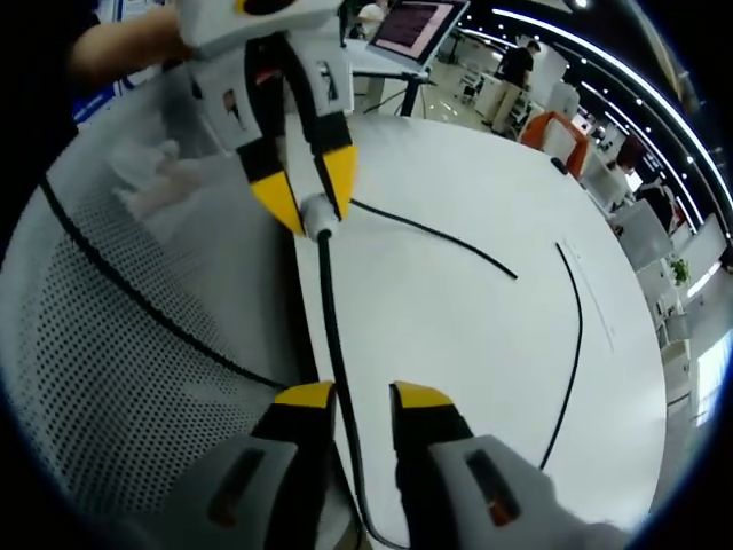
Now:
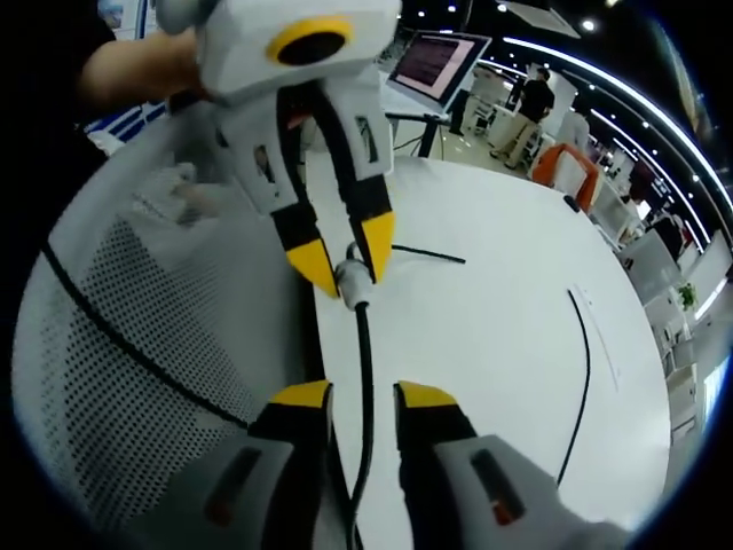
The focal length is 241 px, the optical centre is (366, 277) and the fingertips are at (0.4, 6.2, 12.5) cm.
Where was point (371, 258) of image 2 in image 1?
[334, 191]
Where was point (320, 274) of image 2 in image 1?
[284, 208]
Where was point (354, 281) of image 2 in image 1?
[316, 211]
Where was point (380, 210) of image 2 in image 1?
[341, 143]
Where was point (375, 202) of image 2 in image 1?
[335, 137]
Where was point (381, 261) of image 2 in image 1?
[345, 195]
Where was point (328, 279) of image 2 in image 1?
[292, 213]
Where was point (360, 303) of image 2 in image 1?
[322, 231]
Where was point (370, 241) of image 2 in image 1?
[331, 173]
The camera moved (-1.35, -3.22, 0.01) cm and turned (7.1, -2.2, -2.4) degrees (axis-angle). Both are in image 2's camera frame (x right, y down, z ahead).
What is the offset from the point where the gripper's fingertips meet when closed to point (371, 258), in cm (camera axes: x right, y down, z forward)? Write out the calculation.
Match in image 1: (334, 191)
Lens distortion: too large to triangulate
Estimated depth ~ 14.7 cm
Right of the camera = (x - centre x) * depth / focal length = (371 - 366) * 14.7 / 241 = 0.3 cm
Down from the camera = (y - centre y) * depth / focal length = (258 - 277) * 14.7 / 241 = -1.2 cm
Offset = (right, down, depth) - fingertips = (0.3, -1.2, 14.7) - (0.4, 6.2, 12.5) = (-0.1, -7.4, 2.2) cm
Is that point where the fingertips would close? no
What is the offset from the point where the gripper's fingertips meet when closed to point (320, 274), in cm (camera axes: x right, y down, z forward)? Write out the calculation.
Match in image 1: (284, 208)
Lens distortion: too large to triangulate
Estimated depth ~ 14.2 cm
Right of the camera = (x - centre x) * depth / focal length = (320 - 366) * 14.2 / 241 = -2.7 cm
Down from the camera = (y - centre y) * depth / focal length = (274 - 277) * 14.2 / 241 = -0.2 cm
Offset = (right, down, depth) - fingertips = (-2.7, -0.2, 14.2) - (0.4, 6.2, 12.5) = (-3.1, -6.4, 1.7) cm
Is that point where the fingertips would close? no
